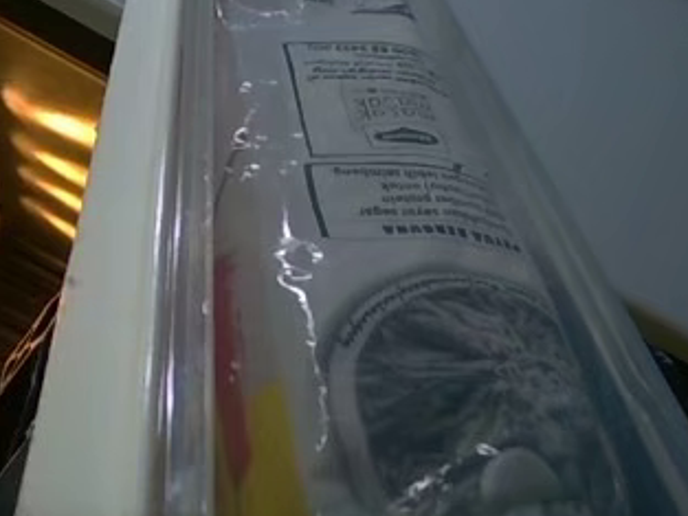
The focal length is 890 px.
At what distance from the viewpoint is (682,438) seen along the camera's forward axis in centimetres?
7.7

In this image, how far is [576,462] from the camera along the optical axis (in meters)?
0.074

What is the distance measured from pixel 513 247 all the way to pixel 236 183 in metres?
0.030

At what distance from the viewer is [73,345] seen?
2.81 inches

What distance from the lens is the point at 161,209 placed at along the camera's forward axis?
0.081 meters

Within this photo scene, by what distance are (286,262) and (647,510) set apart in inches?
1.46

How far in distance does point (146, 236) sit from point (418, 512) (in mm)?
33

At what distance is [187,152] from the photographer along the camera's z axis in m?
0.094

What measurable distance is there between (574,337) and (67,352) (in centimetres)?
4.5

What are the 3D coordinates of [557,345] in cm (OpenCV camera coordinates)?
(1.9, 0.8, 8.3)

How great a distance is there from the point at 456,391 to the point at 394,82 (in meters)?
0.055

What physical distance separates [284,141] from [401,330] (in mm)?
33

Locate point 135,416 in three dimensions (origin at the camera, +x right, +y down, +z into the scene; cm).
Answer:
(-1.6, 1.2, 6.7)

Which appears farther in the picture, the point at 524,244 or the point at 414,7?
the point at 414,7

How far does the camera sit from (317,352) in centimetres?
7.9

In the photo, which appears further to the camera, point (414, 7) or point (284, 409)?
point (414, 7)

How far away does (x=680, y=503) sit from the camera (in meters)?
0.073

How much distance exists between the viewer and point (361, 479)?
0.071 meters

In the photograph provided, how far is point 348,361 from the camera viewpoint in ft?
0.256

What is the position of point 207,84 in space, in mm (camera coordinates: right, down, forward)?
(-17, -22, 108)
